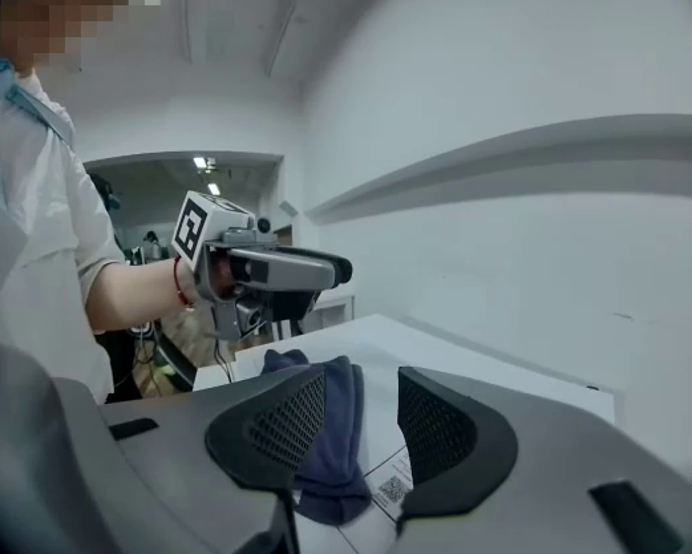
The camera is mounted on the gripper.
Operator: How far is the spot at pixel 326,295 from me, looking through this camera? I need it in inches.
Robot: About 58.7 inches
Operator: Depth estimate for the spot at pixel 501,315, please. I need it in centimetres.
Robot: About 60.7 centimetres
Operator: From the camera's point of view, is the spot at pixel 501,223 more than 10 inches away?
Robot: Yes
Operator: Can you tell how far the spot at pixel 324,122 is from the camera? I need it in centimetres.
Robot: About 138.6 centimetres
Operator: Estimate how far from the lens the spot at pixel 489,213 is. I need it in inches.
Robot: About 23.8 inches
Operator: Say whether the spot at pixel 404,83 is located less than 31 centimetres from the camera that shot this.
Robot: No
